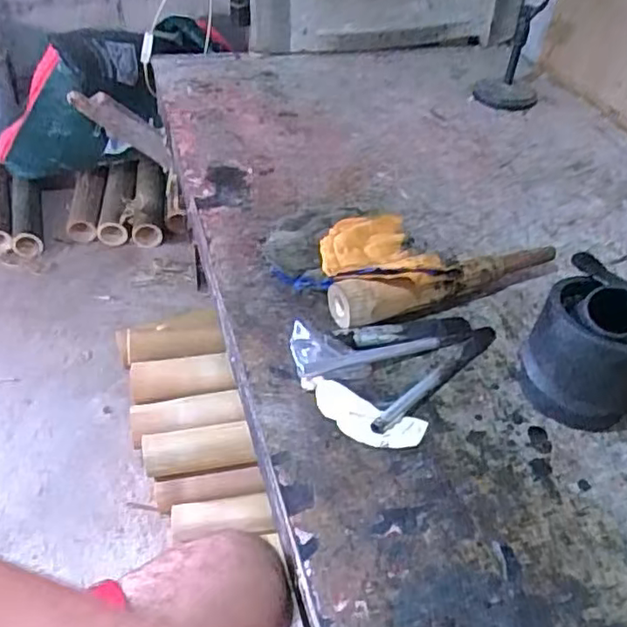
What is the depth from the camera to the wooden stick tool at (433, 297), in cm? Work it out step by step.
Edge pixels: (327, 300), (551, 261)
Physical size parallel to the image plane ≈ 24.5 cm
Size in pixels = √((551 - 327)² + (300 - 261)²) = 227 px
Focal length ≈ 630 px
Distance = focal length × physical size / size in pixels = 630 × 24.5 / 227 = 68.0 cm
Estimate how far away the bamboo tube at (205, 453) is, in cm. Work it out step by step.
Edge pixels: (142, 459), (252, 442)
Physical size parallel to the image plane ≈ 18.5 cm
Size in pixels = √((252 - 142)² + (459 - 442)²) = 111 px
Distance = focal length × physical size / size in pixels = 630 × 18.5 / 111 = 105.0 cm
